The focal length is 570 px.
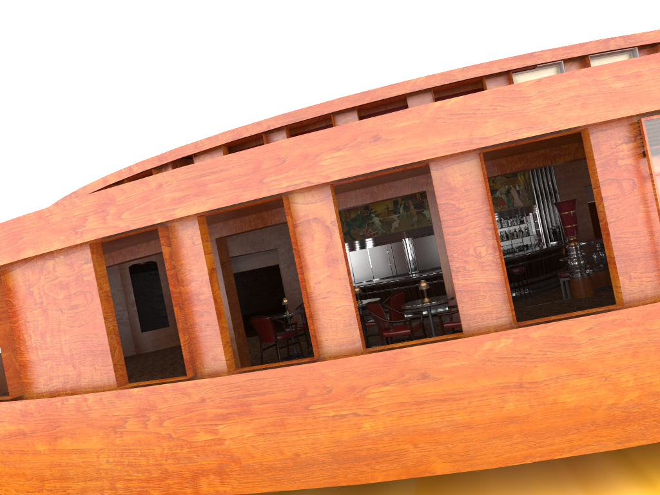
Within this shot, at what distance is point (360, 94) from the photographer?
745 cm

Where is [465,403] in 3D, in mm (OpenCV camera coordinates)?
(1090, 1192, 4591)

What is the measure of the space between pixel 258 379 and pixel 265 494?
1.87 m

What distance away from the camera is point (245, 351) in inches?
327

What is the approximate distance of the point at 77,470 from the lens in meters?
5.81

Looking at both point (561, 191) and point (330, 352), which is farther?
point (561, 191)

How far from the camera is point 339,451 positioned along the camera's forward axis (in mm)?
4818

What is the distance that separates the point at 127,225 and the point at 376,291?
961 cm

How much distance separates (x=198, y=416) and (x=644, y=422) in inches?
147

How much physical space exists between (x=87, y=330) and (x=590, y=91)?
518 centimetres

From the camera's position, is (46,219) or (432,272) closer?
(46,219)

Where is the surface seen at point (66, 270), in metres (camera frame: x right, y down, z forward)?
(-2.74, 0.16, 5.96)

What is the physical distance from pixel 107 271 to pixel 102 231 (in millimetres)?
10188

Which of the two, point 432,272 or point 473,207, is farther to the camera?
point 432,272

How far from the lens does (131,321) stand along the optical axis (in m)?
15.0

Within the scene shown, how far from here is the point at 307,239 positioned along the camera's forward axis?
5.03 m

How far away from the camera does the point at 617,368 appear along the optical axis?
14.6 feet

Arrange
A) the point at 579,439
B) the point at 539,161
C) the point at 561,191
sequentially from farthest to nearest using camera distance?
the point at 561,191
the point at 539,161
the point at 579,439

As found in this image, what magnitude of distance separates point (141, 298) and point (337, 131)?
72.5 ft

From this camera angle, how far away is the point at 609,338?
445 centimetres

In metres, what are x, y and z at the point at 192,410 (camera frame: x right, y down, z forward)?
(-1.25, 1.42, 5.21)

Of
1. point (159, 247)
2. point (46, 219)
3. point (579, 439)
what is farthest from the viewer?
point (159, 247)

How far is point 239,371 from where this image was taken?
527 centimetres
